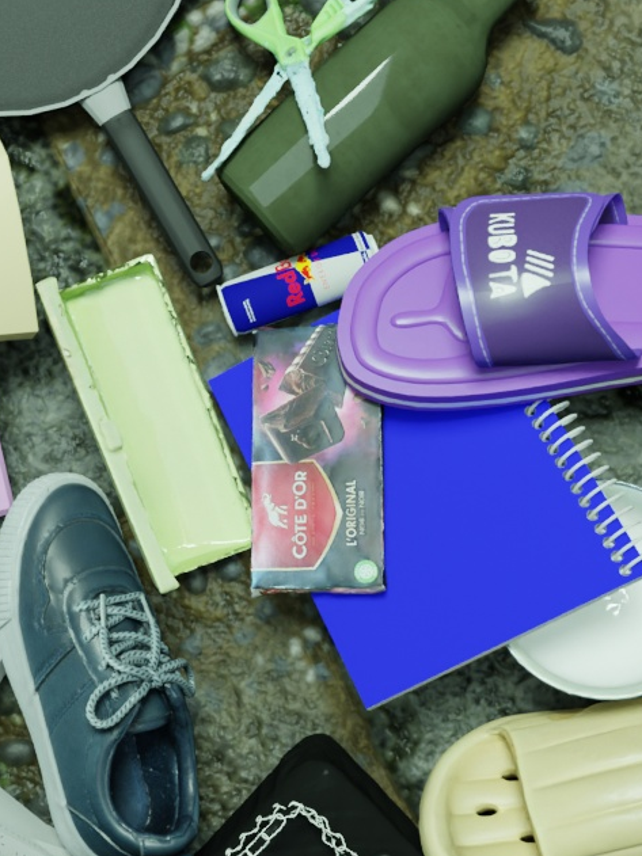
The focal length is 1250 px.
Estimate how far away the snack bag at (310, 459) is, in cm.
69.2
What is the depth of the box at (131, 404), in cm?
72.3
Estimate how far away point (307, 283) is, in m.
0.709
